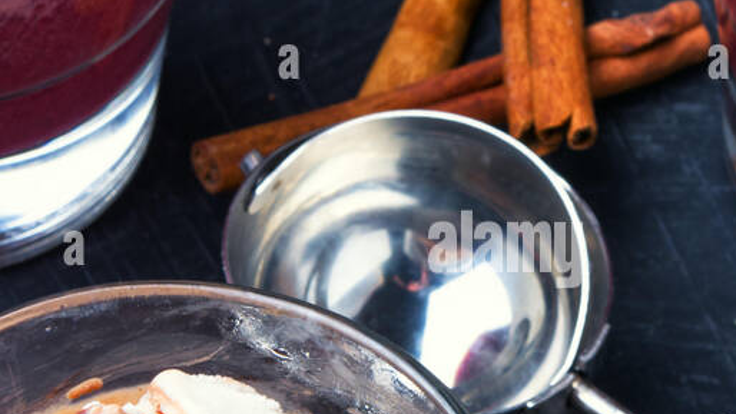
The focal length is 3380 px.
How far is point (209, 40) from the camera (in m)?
0.54
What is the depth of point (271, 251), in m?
0.51
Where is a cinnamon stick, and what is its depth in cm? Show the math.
Location: (478, 86)
Opposite edges: (192, 162), (706, 30)
Span in pixels = √((706 − 192)² + (162 − 30)²) = 531 px
Real span ≈ 8.3 cm
Distance = focal length × real span / span in pixels = 3380 × 8.3 / 531 = 52.8 cm
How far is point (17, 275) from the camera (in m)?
0.51
